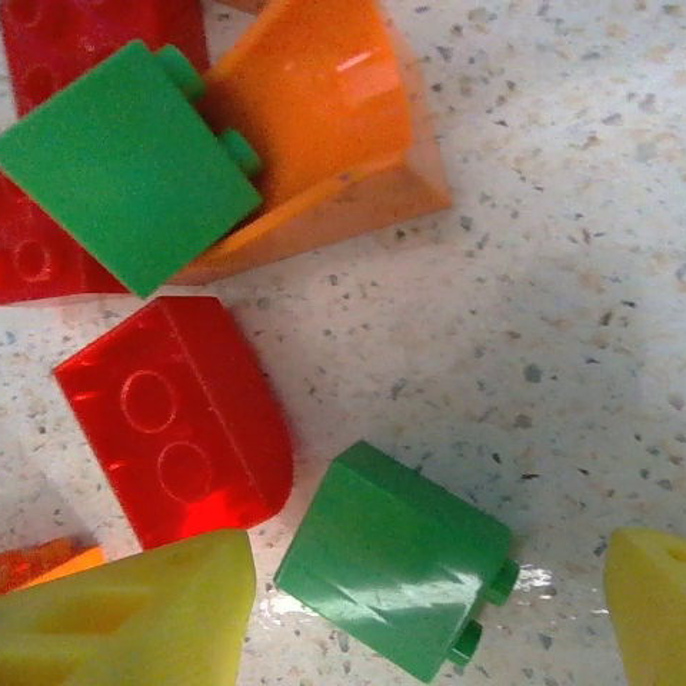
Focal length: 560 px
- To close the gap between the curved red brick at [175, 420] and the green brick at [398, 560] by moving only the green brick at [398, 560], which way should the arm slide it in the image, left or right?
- Left
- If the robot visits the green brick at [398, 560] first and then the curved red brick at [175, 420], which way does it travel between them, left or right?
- Left
